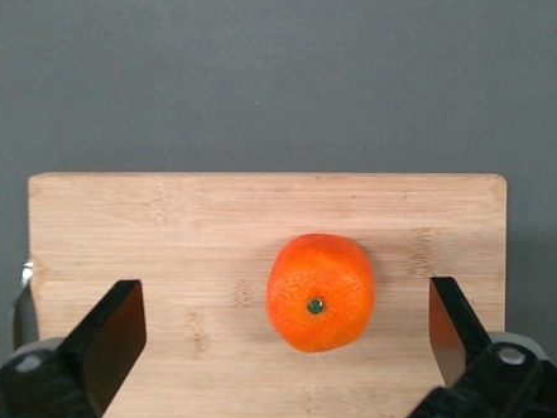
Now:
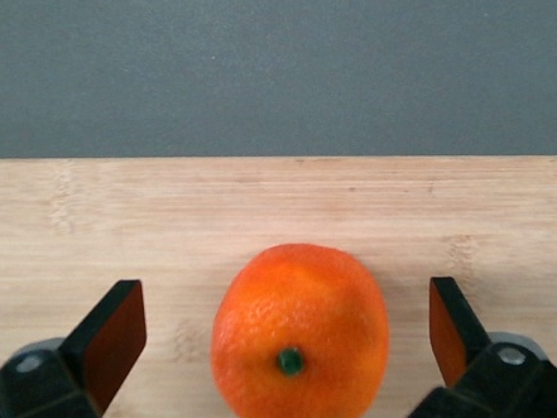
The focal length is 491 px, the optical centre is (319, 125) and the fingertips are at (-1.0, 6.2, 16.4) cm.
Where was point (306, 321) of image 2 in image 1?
[325, 283]
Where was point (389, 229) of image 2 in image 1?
[377, 223]
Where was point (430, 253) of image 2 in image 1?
[403, 239]
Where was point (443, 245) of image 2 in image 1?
[412, 234]
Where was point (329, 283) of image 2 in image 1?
[338, 261]
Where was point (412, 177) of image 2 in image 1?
[393, 189]
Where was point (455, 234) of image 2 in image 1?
[420, 227]
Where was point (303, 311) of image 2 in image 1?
[323, 278]
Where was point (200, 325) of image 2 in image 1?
[252, 284]
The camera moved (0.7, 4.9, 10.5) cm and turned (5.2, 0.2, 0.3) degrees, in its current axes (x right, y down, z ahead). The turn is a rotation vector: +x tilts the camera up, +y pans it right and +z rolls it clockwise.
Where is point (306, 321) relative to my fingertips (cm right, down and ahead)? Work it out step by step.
In image 1: (325, 283)
Lens distortion: small
With the camera's turn undone = (325, 283) rotated by (-5.2, -0.2, -0.3) degrees = (324, 334)
Parallax in x = 324 - 306 = 18 px
Pixels from centre = 324 - 319 = 5 px
Depth = (focal length × move right - pixels from centre × move ahead) / parallax = (491 × 0.7 - 5 × 10.5) / 18 = (343.7 - 52.5) / 18 = 291.2 / 18 = 16.2 cm
Right of the camera = (x - centre x) × depth / focal length = (306 - 319) × 16.2 / 491 = -0.4 cm
Down from the camera = (y - centre y) × depth / focal length = (321 - 125) × 16.2 / 491 = 6.5 cm
From the fingertips = (right, down, depth) - fingertips = (-0.4, 6.5, 16.2) - (-1.0, 6.2, 16.4) = (0.6, 0.3, -0.2) cm
Between the fingers? yes
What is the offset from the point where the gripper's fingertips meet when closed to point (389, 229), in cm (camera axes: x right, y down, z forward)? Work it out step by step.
In image 1: (377, 223)
Lens distortion: small
With the camera's turn undone = (377, 223) rotated by (-5.2, -0.2, -0.3) degrees = (377, 270)
Parallax in y = 270 - 229 = 41 px
Pixels from centre = 270 - 125 = 145 px
Depth = (focal length × move down - pixels from centre × move ahead) / parallax = (491 × 4.9 - 145 × 10.5) / 41 = (2405.9 - 1522.5) / 41 = 883.4 / 41 = 21.5 cm
Right of the camera = (x - centre x) × depth / focal length = (389 - 319) × 21.5 / 491 = 3.1 cm
Down from the camera = (y - centre y) × depth / focal length = (229 - 125) × 21.5 / 491 = 4.6 cm
From the fingertips = (right, down, depth) - fingertips = (3.1, 4.6, 21.5) - (-1.0, 6.2, 16.4) = (4.1, -1.6, 5.1) cm
Between the fingers? no
